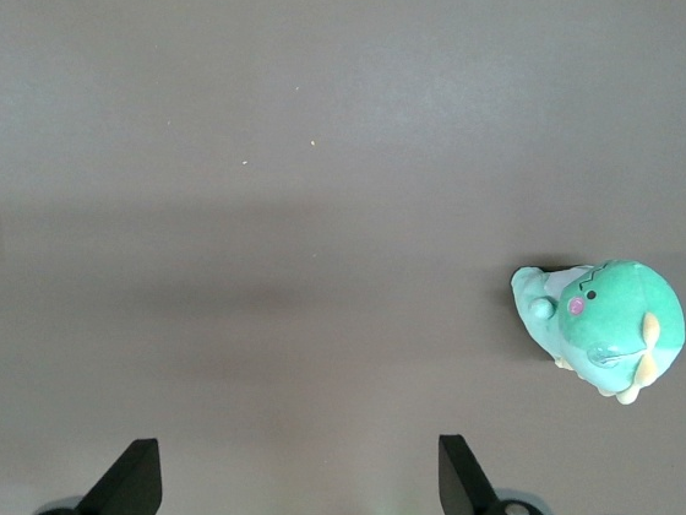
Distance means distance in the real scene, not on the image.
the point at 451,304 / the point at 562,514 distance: 35.5 centimetres
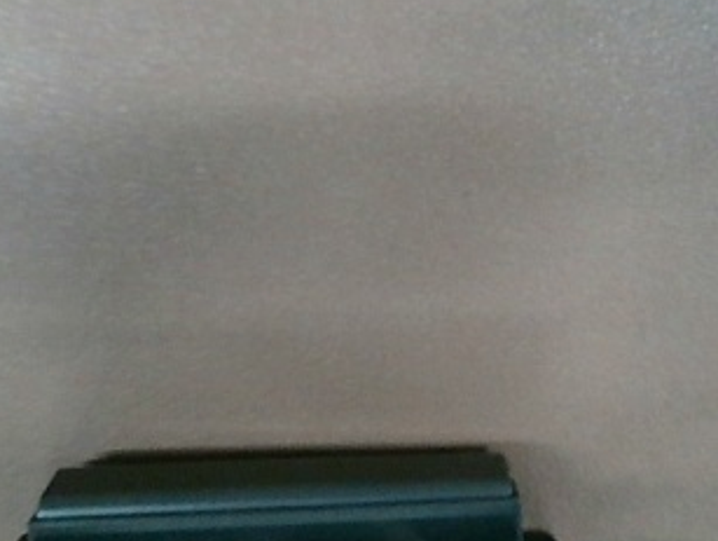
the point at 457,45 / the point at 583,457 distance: 6.6 centimetres
